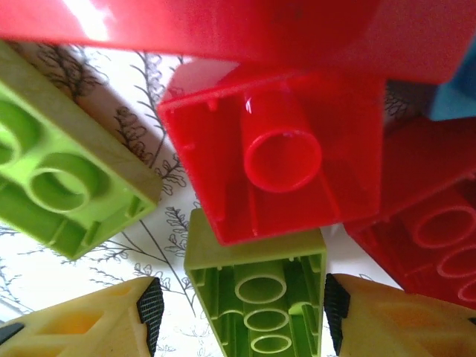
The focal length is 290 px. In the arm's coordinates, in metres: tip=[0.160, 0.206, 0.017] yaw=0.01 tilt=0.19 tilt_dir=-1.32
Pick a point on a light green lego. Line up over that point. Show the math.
Light green lego: at (260, 289)
Spot straight below the gripper: (243, 288)
Gap right in the image ≈ 0.004 m
Gap up in the image ≈ 0.014 m
Image right, in the arm's axes = (cos(yaw), sin(yaw)) = (cos(0.01), sin(0.01)) = (1.000, 0.010)
Image up, in the arm's axes = (-sin(yaw), cos(yaw)) = (-0.010, 1.000)
Move = gap right * image right + gap up * image up = 0.004 * (1.000, 0.010) + 0.014 * (-0.010, 1.000) = (0.004, 0.014) m
Goal = tip + move = (0.160, 0.206) + (0.004, 0.014) = (0.164, 0.220) m
Length of the move = sqrt(0.004^2 + 0.014^2) = 0.015 m
Lined up before moving (within 0.02 m)? 0.015 < 0.02, so yes
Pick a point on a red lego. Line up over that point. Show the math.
Red lego: at (278, 146)
Spot straight below the gripper: (243, 288)
Gap right in the image ≈ 0.006 m
Gap up in the image ≈ 0.058 m
Image right, in the arm's axes = (cos(yaw), sin(yaw)) = (cos(0.01), sin(0.01)) = (1.000, 0.010)
Image up, in the arm's axes = (-sin(yaw), cos(yaw)) = (-0.010, 1.000)
Move = gap right * image right + gap up * image up = 0.006 * (1.000, 0.010) + 0.058 * (-0.010, 1.000) = (0.005, 0.058) m
Goal = tip + move = (0.160, 0.206) + (0.005, 0.058) = (0.165, 0.264) m
Length of the move = sqrt(0.005^2 + 0.058^2) = 0.058 m
Lined up before moving (within 0.02 m)? 0.058 >= 0.02, so no
